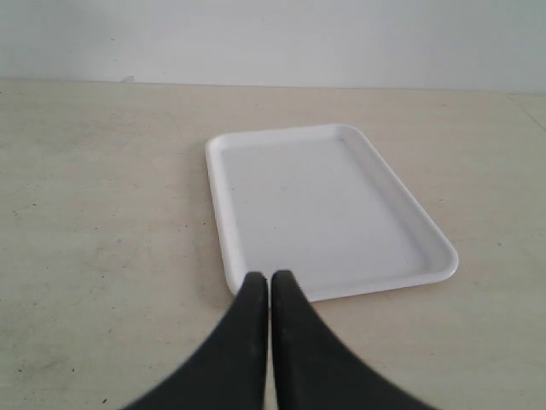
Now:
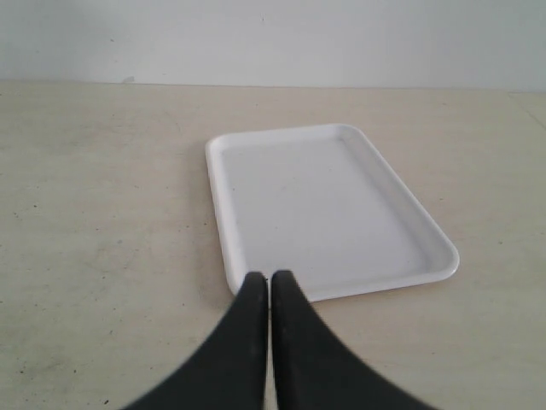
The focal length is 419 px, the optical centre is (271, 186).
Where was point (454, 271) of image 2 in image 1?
[453, 272]
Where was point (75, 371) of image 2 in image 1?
[74, 370]
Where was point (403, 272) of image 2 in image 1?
[402, 272]
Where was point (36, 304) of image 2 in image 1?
[35, 303]
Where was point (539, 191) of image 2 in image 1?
[538, 193]
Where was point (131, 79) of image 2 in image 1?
[131, 78]
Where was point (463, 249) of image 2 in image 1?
[463, 251]
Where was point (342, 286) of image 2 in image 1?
[342, 287]
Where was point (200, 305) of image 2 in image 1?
[199, 305]
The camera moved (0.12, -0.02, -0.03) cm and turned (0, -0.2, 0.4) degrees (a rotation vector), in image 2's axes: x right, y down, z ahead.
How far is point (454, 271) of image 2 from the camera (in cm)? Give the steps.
Same point in image 1: (453, 272)
Lens distortion: small
Corrected for the turn = (453, 272) rotated by (0, 0.2, -0.4) degrees = (455, 271)
Shift in x = 455 - 454 = 1 px, too small to triangulate
Depth by eye ~ 34.7 cm
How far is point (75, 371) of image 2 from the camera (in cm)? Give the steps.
Same point in image 1: (74, 370)
Lens distortion: small
Corrected for the turn = (74, 370) rotated by (0, 0.2, -0.4) degrees = (77, 371)
Shift in x = 77 - 75 = 2 px, too small to triangulate
Depth by eye ~ 28.2 cm
